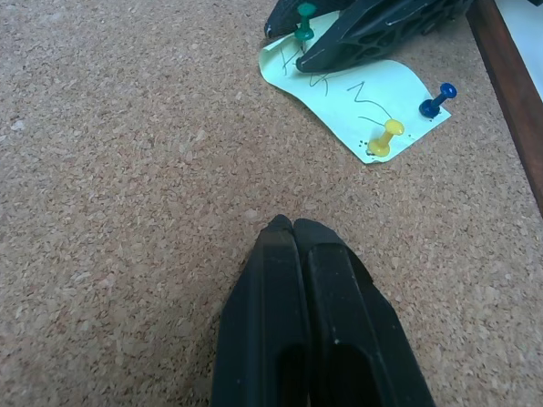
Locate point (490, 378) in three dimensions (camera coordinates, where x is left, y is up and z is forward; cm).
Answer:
(-5.5, -4.4, 9.1)

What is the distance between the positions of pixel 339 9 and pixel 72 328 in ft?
0.537

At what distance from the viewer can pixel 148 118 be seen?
0.126 meters

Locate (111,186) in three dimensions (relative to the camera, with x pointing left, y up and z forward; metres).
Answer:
(0.049, 0.005, 0.109)

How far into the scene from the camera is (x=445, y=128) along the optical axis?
14.1 cm

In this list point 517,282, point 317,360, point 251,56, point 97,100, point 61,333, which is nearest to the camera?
point 317,360

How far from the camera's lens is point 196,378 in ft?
0.273

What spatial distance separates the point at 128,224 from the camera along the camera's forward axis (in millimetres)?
102

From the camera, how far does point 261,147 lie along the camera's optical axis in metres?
0.124

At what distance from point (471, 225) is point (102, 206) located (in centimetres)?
11.5

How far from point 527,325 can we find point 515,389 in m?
0.019

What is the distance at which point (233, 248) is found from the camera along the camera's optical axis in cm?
10.2

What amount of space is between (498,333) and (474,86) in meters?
0.110

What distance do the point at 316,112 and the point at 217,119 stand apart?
0.038 meters

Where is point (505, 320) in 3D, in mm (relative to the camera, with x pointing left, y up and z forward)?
(-65, -32, 100)

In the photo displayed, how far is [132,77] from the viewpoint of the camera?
0.447 ft

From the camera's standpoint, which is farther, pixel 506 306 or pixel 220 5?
pixel 220 5

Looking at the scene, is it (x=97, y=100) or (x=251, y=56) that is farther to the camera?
(x=251, y=56)

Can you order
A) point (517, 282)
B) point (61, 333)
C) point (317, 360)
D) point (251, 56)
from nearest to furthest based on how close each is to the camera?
point (317, 360), point (61, 333), point (517, 282), point (251, 56)

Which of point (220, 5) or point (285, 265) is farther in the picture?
point (220, 5)

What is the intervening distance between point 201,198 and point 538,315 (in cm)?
10.3

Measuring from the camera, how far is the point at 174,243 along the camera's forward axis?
3.97 inches

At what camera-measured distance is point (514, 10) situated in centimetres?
19.7
